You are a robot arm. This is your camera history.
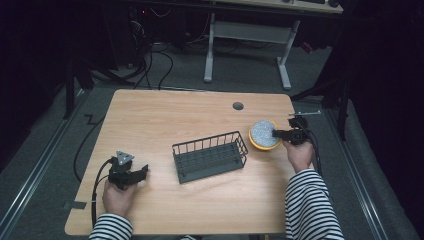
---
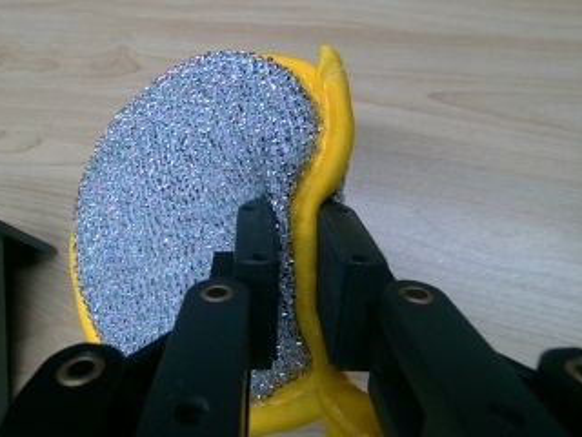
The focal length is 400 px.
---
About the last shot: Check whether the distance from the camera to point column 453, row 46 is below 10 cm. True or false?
false
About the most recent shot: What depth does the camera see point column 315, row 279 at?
9.8 cm
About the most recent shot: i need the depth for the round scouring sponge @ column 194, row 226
11.7 cm
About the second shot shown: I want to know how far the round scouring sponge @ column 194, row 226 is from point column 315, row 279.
4.2 cm
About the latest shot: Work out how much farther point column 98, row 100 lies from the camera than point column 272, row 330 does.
15.9 cm
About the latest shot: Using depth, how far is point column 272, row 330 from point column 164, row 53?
22.1 cm
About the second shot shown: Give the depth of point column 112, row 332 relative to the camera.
12.4 cm
